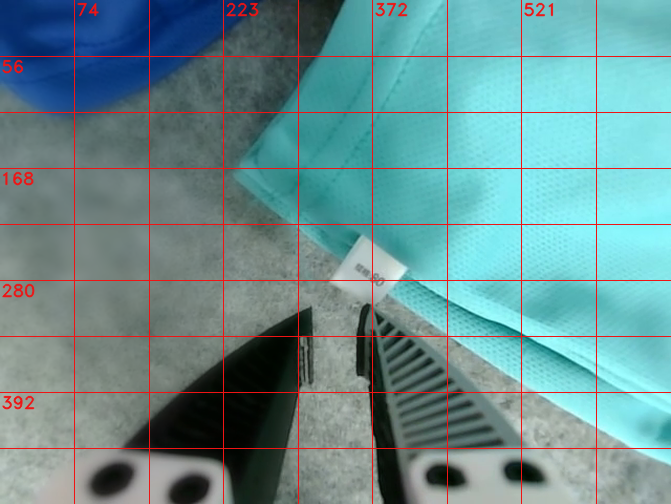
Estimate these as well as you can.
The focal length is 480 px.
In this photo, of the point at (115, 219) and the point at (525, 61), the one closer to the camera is the point at (525, 61).
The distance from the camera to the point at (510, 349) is 0.13 m.
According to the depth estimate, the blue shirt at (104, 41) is 0.12 m from the camera.
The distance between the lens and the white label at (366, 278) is 0.13 m.
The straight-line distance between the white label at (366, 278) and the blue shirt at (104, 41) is 0.09 m.
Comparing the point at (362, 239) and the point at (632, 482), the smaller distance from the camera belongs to the point at (362, 239).
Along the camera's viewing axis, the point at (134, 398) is 0.15 m out.
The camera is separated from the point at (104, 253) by 0.14 m.
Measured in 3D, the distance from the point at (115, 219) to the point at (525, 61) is 0.12 m.
